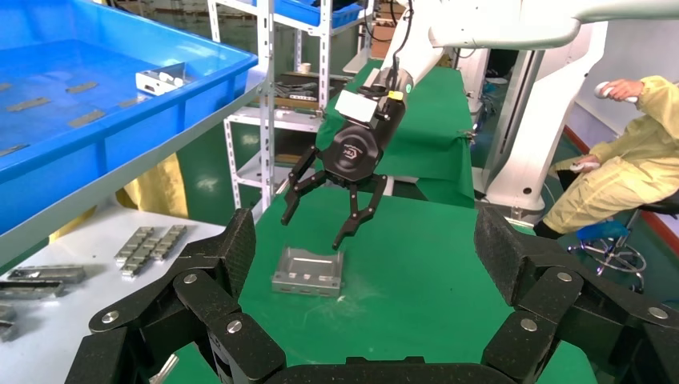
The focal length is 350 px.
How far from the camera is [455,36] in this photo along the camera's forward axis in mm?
505

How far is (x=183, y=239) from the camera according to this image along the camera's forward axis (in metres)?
0.70
